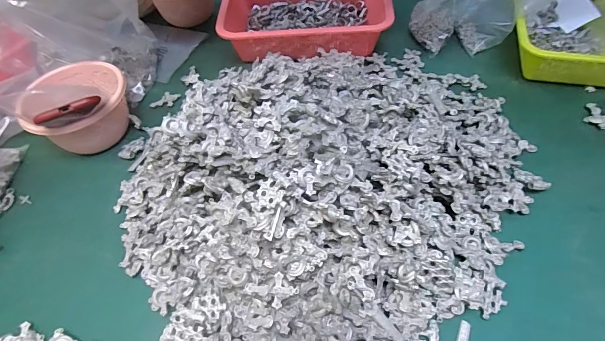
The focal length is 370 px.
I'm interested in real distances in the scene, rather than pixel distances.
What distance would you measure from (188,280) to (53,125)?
0.283 metres

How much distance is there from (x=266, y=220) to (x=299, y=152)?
0.080 meters

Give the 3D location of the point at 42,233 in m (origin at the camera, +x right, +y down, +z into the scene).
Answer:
(-0.354, 0.085, 0.500)

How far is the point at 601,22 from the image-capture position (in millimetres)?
675

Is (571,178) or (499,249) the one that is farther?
(571,178)

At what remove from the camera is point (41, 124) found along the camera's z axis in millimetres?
473

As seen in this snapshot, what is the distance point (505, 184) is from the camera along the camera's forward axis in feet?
1.558

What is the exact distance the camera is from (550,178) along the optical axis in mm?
495

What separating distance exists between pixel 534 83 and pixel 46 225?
77.8 centimetres

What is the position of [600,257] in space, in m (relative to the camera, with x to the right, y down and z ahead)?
(0.333, 0.097, 0.422)

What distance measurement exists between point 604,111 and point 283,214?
51.0 centimetres

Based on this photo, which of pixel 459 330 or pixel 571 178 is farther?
pixel 571 178

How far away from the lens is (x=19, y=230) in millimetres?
500

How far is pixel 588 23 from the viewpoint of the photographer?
66.1cm

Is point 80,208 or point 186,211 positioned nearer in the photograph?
point 186,211

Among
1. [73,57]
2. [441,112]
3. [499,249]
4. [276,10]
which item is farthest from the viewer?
[276,10]

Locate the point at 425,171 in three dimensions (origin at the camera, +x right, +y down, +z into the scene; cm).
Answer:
(14.5, 0.1, 43.9)

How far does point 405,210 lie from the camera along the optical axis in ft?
1.285

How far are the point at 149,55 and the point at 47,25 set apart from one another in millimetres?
159

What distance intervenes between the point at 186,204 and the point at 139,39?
0.409 metres

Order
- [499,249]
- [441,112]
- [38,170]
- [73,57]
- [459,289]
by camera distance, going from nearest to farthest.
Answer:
[459,289] → [499,249] → [441,112] → [38,170] → [73,57]

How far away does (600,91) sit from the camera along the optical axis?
1.944 feet

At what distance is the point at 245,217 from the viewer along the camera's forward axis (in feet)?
1.243
